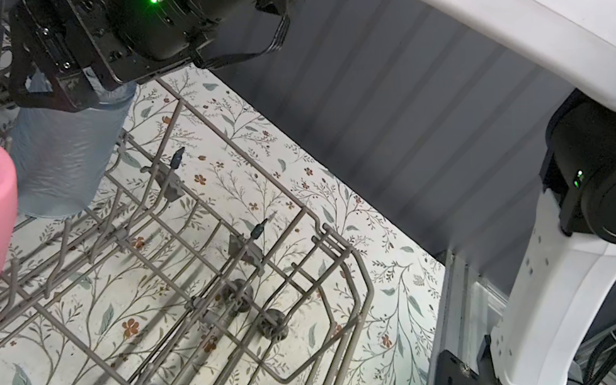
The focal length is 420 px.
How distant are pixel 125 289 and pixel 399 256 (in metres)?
0.42

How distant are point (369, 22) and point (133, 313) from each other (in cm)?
49.3

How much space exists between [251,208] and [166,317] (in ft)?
0.62

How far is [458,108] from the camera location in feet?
2.12

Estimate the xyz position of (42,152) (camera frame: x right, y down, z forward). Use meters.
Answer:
(-0.212, -0.031, 0.341)

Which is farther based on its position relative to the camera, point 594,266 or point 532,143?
point 532,143

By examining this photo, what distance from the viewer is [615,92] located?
0.25 metres

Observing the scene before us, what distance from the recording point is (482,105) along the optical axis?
2.067 feet

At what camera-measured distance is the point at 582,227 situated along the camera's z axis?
0.30 meters

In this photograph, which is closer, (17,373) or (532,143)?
(17,373)

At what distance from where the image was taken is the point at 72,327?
0.38 m

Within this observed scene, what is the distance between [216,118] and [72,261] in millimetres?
311

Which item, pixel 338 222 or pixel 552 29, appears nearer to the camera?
pixel 552 29

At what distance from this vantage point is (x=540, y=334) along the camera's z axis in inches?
14.94

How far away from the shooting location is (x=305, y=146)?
2.574ft

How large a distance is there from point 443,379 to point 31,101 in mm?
531

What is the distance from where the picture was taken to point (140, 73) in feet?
0.91

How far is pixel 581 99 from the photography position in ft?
1.01

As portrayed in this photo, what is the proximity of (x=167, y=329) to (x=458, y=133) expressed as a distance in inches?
19.36

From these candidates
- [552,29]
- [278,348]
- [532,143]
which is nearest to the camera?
[552,29]

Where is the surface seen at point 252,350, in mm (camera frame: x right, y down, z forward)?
(-58, 153, 457)

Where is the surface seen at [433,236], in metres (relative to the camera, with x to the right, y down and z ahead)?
(0.227, 0.072, 0.766)

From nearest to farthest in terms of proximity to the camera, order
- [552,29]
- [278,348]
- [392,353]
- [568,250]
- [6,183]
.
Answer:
1. [552,29]
2. [6,183]
3. [568,250]
4. [278,348]
5. [392,353]
